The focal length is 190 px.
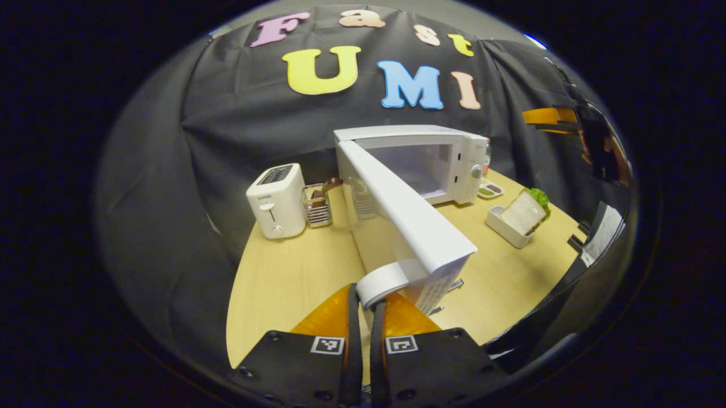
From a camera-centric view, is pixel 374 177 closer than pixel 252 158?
Yes

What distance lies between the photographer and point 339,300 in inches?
4.37

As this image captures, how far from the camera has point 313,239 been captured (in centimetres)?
48.5

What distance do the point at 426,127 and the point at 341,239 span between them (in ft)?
1.599

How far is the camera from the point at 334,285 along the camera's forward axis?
0.344 meters

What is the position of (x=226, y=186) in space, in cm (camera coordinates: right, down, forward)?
(-61.4, -10.9, 63.5)

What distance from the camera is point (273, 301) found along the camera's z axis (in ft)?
0.976

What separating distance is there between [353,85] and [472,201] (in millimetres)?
718

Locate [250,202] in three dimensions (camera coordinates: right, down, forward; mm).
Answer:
(-285, -18, 397)

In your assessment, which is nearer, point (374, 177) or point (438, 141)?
point (374, 177)

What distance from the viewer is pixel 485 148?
44.0 centimetres

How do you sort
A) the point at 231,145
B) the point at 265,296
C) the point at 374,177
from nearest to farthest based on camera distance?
1. the point at 374,177
2. the point at 265,296
3. the point at 231,145

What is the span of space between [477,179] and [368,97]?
0.589 metres

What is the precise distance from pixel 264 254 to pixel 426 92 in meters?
1.050

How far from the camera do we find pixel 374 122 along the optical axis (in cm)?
73.1

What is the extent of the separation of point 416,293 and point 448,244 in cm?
4.7

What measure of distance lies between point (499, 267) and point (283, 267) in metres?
0.531

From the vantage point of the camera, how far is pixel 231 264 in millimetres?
683

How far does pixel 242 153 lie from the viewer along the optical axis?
599mm

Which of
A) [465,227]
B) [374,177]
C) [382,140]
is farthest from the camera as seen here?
[465,227]

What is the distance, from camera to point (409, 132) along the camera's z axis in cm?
40.5

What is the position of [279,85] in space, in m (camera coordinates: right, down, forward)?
(-0.340, -0.565, 0.509)
